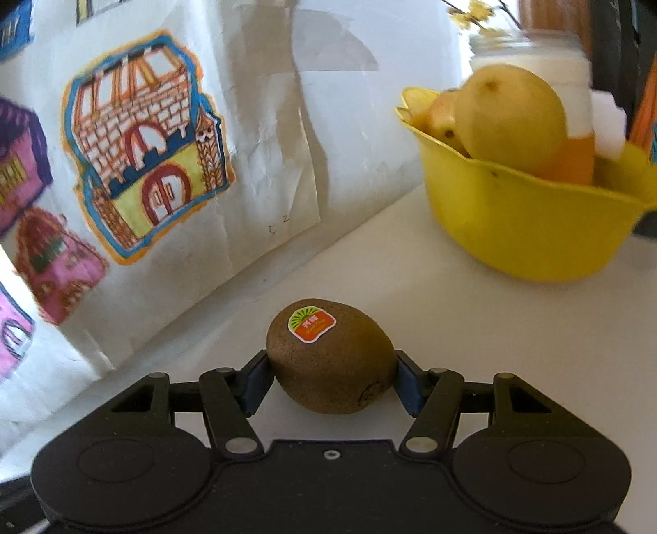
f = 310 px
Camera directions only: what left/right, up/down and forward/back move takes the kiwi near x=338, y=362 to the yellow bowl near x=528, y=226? right by 10.3 cm, up by 5.8 cm, forward by 3.1 cm
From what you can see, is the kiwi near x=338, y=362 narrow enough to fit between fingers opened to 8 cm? yes
